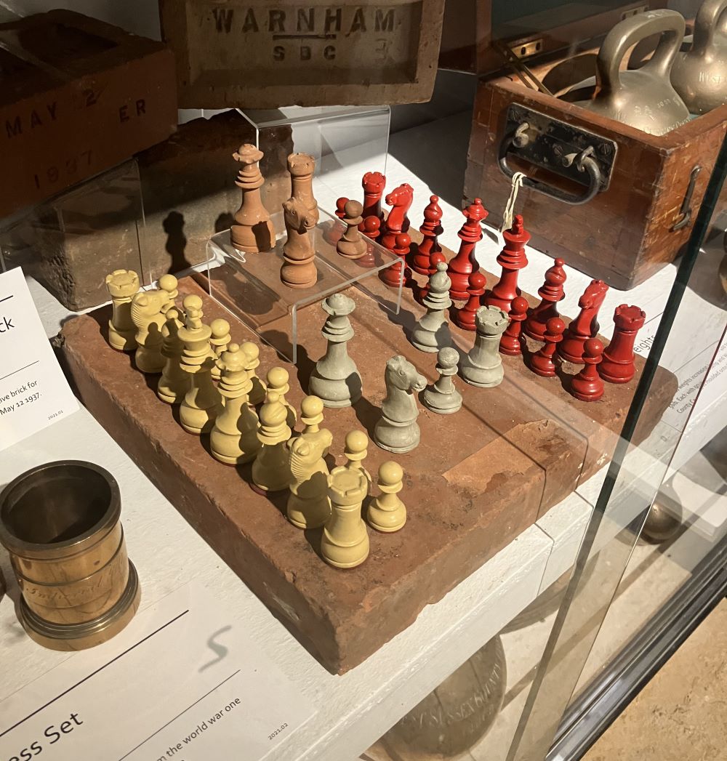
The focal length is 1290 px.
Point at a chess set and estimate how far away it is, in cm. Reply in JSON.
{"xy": [364, 410], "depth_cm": 79.9}
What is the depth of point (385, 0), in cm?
87.4
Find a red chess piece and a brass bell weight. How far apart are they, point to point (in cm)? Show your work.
Red chess piece: pixel (466, 251), depth ≈ 89.9 cm
Brass bell weight: pixel (644, 82), depth ≈ 95.0 cm
Gap across the image ≈ 18.7 cm
Depth gap = 95.0 - 89.9 = 5.1 cm
Distance = sqrt(gap across the image^2 + depth gap^2) = sqrt(18.7^2 + 5.1^2) = 19.4 cm
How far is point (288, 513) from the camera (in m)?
0.724
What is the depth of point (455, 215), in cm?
104.7
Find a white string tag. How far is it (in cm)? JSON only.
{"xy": [512, 200], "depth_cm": 100.1}
